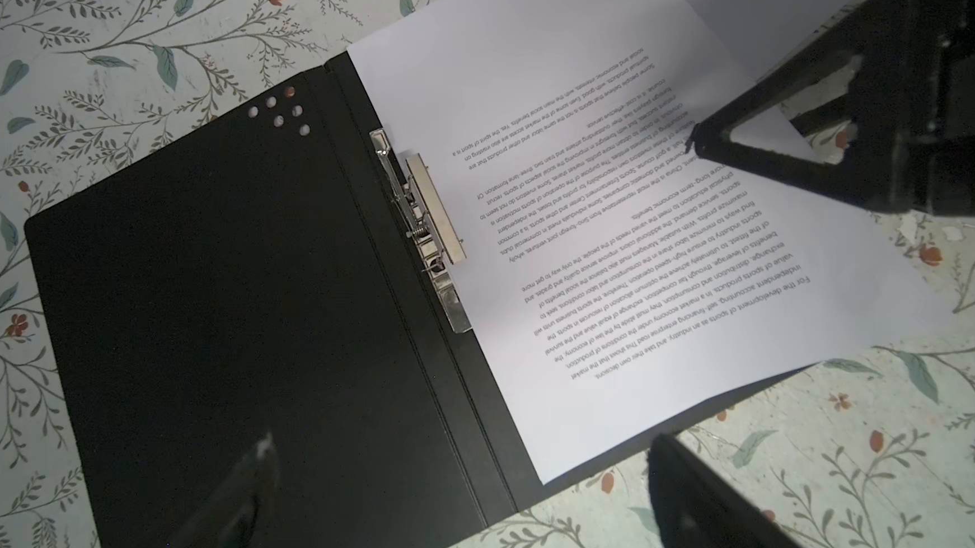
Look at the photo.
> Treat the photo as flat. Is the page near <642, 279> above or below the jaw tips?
Above.
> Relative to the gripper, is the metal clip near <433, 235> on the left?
Yep.
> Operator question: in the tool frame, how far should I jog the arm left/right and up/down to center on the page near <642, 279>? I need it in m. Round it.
0.12 metres right, 0.04 metres down.
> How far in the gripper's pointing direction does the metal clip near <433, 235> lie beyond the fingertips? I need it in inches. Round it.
6 inches.
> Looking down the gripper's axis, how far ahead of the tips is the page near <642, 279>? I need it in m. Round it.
0.14 metres.
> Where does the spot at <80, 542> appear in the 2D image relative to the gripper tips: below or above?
Below.
